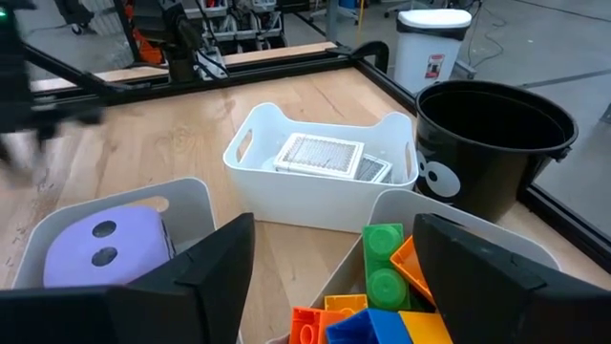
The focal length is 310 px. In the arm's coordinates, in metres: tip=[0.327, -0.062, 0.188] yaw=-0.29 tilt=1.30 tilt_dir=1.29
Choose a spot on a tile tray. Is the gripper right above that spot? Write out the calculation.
Tile tray: at (320, 195)
Going straight down, the gripper lands: below the image
Offset right in the image ≈ -0.003 m
Offset up in the image ≈ 0.154 m
Image right, in the arm's axes = (cos(yaw), sin(yaw)) = (cos(-0.29), sin(-0.29)) = (0.958, -0.286)
Image up, in the arm's axes = (-sin(yaw), cos(yaw)) = (0.286, 0.958)
Move = offset right × image right + offset up × image up = -0.003 × (0.958, -0.286) + 0.154 × (0.286, 0.958) = (0.041, 0.148) m
Target = tip + move = (0.327, -0.062) + (0.041, 0.148) = (0.368, 0.086) m
Length of the move = √(0.041² + 0.148²) = 0.154 m
Lined up (within 0.02 m)? 0.154 ≥ 0.02, so no
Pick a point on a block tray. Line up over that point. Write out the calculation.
Block tray: at (409, 206)
Going straight down, the gripper lands: below the image
Offset right in the image ≈ 0.075 m
Offset up in the image ≈ 0.127 m
Image right, in the arm's axes = (cos(yaw), sin(yaw)) = (cos(-0.29), sin(-0.29)) = (0.958, -0.286)
Image up, in the arm's axes = (-sin(yaw), cos(yaw)) = (0.286, 0.958)
Move = offset right × image right + offset up × image up = 0.075 × (0.958, -0.286) + 0.127 × (0.286, 0.958) = (0.108, 0.100) m
Target = tip + move = (0.327, -0.062) + (0.108, 0.100) = (0.435, 0.038) m
Length of the move = √(0.108² + 0.100²) = 0.147 m
Already lined up (within 0.02 m)? 0.147 ≥ 0.02, so no
